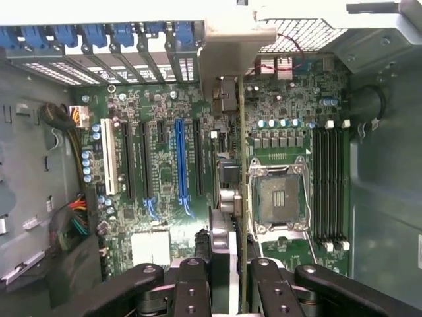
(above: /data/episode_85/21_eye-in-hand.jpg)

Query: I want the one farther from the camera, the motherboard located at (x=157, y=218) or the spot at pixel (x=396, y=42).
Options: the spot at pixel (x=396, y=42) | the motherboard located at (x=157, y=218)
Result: the motherboard located at (x=157, y=218)
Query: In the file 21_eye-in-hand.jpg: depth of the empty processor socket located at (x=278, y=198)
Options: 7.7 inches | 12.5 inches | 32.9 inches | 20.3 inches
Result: 12.5 inches
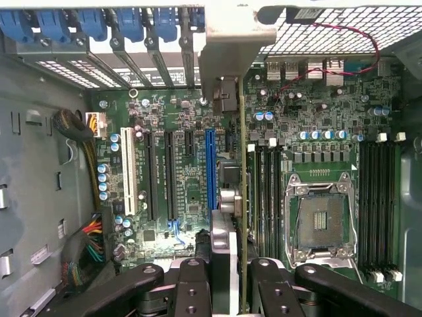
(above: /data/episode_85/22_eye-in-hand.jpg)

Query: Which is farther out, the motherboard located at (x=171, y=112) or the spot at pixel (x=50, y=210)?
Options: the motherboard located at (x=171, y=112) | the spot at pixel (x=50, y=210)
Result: the motherboard located at (x=171, y=112)
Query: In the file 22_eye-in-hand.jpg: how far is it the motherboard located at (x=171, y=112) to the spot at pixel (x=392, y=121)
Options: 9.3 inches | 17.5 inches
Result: 9.3 inches
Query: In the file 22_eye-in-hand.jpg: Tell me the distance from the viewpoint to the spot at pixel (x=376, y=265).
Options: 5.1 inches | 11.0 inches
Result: 11.0 inches
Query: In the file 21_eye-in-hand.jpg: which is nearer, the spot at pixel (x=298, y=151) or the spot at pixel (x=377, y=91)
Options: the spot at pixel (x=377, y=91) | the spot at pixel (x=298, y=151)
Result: the spot at pixel (x=377, y=91)
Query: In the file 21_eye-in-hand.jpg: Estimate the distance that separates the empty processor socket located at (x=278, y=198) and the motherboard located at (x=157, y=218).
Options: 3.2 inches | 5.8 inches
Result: 5.8 inches
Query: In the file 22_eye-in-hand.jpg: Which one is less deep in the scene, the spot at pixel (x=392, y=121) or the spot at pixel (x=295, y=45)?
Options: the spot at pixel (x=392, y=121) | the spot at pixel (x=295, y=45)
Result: the spot at pixel (x=295, y=45)
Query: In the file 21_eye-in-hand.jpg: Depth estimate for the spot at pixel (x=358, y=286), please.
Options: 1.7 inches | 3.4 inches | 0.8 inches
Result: 3.4 inches
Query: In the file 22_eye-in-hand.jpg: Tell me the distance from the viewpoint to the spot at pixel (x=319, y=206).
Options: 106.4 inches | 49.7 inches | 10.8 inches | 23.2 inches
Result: 10.8 inches
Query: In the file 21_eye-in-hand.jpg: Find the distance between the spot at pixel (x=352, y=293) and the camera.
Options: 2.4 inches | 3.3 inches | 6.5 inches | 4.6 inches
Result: 3.3 inches
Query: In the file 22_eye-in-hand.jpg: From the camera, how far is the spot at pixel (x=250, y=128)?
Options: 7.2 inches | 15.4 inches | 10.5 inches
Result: 10.5 inches
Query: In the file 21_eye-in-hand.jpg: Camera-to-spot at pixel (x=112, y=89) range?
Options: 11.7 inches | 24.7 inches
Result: 11.7 inches
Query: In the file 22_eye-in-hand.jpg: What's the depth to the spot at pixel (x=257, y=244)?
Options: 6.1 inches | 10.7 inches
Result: 10.7 inches
